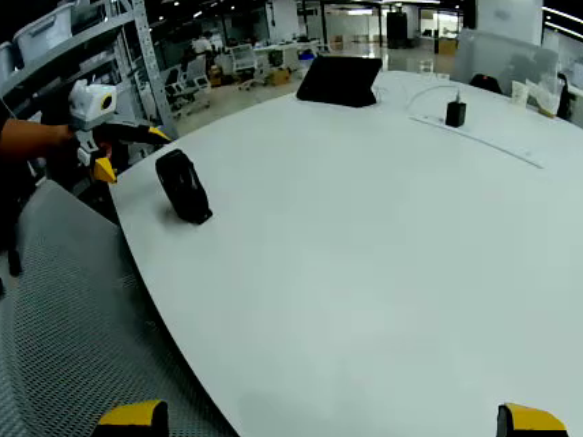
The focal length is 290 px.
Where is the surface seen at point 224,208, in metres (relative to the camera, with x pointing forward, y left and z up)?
(0.374, 0.089, 0.014)

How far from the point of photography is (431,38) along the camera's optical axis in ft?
15.080

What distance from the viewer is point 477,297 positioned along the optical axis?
20.9 cm

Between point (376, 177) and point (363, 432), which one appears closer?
point (363, 432)

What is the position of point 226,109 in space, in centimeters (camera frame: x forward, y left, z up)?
(301.7, 74.1, 122.3)

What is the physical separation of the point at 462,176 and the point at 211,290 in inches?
14.27

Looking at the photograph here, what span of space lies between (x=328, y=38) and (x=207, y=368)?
5812 mm

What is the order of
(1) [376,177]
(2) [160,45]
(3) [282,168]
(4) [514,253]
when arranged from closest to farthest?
(4) [514,253] → (1) [376,177] → (3) [282,168] → (2) [160,45]

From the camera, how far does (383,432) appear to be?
0.467 feet

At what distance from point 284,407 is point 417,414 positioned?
0.094 metres

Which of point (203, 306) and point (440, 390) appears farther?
point (203, 306)

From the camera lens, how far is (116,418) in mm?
76

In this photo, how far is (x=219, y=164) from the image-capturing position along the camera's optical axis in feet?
1.606

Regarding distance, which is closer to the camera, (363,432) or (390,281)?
(363,432)

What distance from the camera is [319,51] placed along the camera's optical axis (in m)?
4.297

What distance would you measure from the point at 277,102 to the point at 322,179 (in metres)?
0.469

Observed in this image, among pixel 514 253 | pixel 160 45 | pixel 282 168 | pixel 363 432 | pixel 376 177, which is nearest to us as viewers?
pixel 363 432

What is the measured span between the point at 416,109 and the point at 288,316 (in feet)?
1.948

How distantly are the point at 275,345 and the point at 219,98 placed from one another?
380.5 centimetres

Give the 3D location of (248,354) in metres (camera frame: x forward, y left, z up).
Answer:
(0.208, 0.037, -0.106)

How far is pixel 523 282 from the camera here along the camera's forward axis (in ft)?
0.684

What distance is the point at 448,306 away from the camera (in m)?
0.208

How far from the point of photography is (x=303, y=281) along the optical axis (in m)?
0.259
